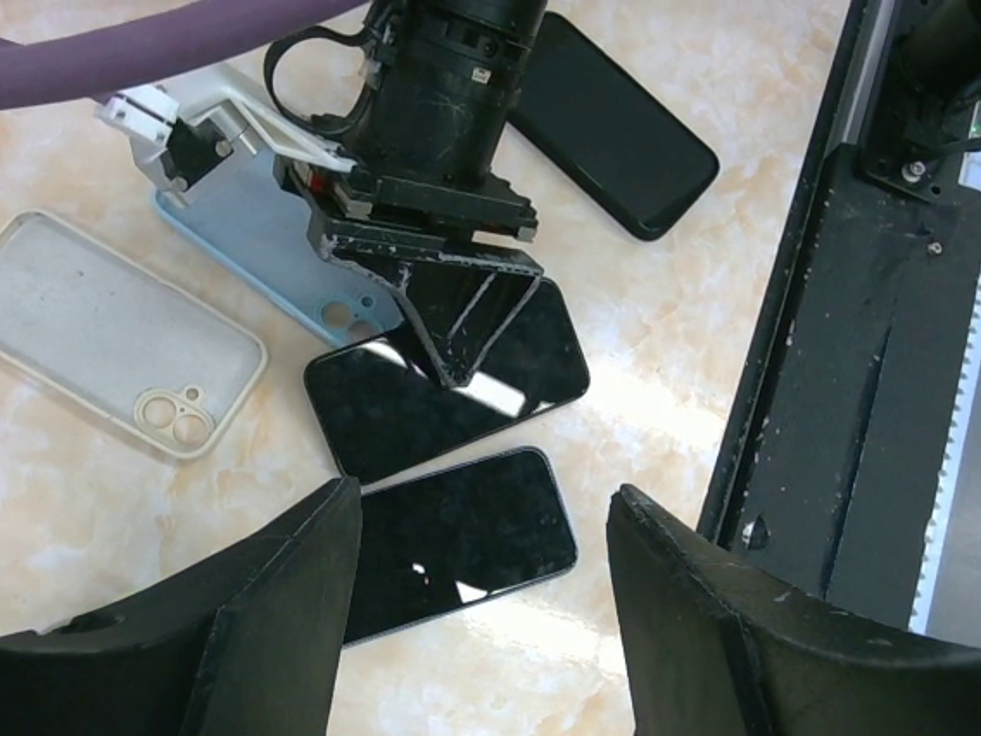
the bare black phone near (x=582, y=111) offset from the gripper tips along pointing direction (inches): 13
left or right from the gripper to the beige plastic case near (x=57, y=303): left
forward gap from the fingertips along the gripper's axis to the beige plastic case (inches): 7
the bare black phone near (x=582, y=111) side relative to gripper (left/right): right
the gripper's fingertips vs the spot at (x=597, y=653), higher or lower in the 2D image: higher
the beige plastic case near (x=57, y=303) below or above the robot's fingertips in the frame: above
